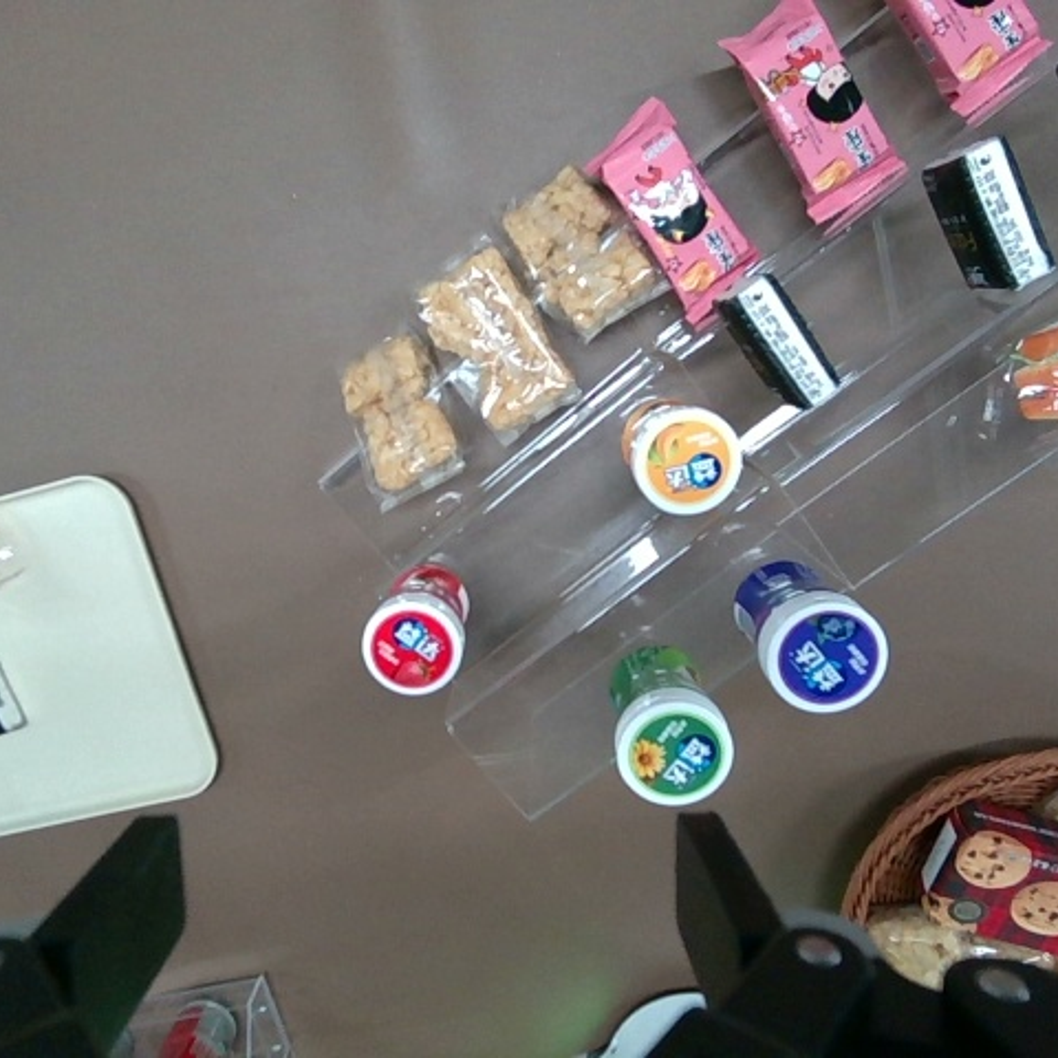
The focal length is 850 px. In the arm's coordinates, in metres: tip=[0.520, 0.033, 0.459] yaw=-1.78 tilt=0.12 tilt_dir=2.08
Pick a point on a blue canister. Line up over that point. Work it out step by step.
Blue canister: pixel (821, 644)
Going straight down, the gripper lands at: (537, 471)
Gap right in the image ≈ 0.138 m
Gap up in the image ≈ -0.049 m
Image right, in the arm's axes = (cos(yaw), sin(yaw)) = (cos(-1.78), sin(-1.78)) = (-0.208, -0.978)
Image up, in the arm's axes = (-sin(yaw), cos(yaw)) = (0.978, -0.208)
Move = gap right × image right + gap up × image up = 0.138 × (-0.208, -0.978) + (-0.049) × (0.978, -0.208) = (-0.077, -0.125) m
Goal = tip + move = (0.520, 0.033) + (-0.077, -0.125) = (0.443, -0.092) m
Distance to move = √((-0.077)² + (-0.125)²) = 0.147 m
Lined up before the move (within 0.02 m)? 0.147 ≥ 0.02, so no
